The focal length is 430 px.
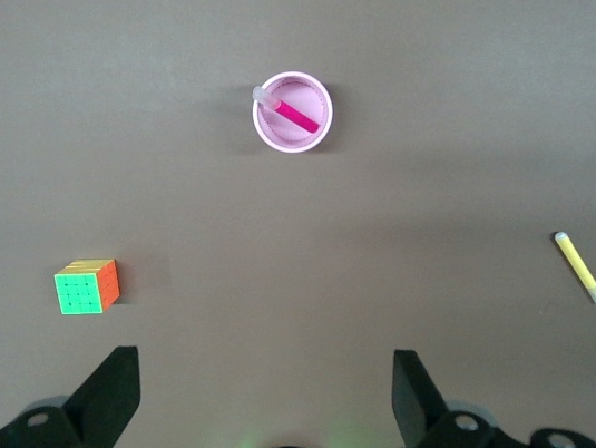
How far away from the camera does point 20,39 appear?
21.78 inches

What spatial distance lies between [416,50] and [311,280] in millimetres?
345

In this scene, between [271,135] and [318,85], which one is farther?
[271,135]

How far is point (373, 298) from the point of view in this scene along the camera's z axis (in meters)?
0.644

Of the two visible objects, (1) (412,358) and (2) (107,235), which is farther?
(2) (107,235)

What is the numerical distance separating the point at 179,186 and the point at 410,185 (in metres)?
0.322

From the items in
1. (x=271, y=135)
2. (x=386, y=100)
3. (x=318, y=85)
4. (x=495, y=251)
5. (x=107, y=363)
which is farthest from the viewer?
(x=495, y=251)

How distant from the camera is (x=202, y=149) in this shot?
23.22 inches

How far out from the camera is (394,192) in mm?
602

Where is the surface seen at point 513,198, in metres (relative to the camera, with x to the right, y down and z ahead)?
(0.300, -0.035, 0.603)

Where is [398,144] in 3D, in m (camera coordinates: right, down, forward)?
(0.136, -0.108, 0.585)

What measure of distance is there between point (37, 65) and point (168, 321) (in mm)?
402

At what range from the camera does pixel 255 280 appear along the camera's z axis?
0.639m

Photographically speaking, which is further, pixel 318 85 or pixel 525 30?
pixel 525 30

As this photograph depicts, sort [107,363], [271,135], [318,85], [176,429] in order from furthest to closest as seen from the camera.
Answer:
[176,429] > [271,135] > [318,85] > [107,363]

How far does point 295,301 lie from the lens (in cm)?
64.7

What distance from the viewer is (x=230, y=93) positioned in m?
0.570

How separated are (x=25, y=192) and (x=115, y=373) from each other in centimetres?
58.9

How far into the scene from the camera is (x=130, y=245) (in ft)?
2.058

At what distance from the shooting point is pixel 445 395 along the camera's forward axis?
685mm

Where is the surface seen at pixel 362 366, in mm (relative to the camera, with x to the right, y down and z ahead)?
(100, 219, 674)

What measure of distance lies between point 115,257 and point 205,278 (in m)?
0.136

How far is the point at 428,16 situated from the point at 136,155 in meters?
0.428
